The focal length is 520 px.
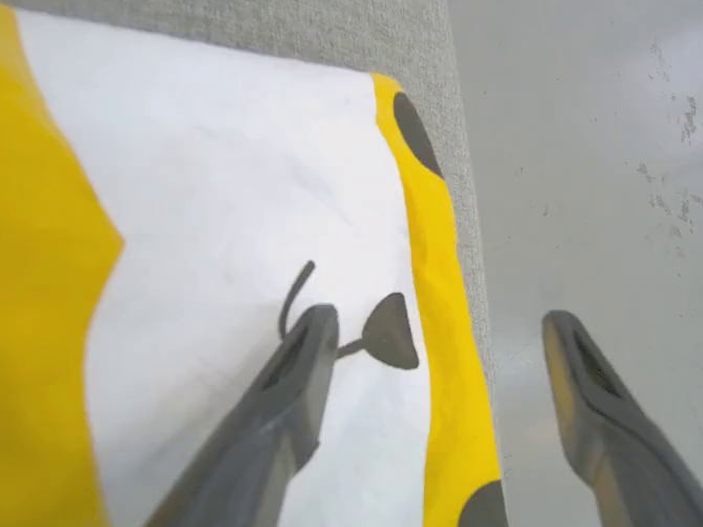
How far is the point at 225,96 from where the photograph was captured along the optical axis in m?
0.13

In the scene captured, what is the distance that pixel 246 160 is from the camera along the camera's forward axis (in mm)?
129

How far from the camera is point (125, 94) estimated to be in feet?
0.39

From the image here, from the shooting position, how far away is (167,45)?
12.5cm

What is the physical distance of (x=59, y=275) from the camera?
10.8cm

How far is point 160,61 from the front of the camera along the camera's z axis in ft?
0.40

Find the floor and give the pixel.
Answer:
(693, 161)

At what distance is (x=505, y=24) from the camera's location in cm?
68.7
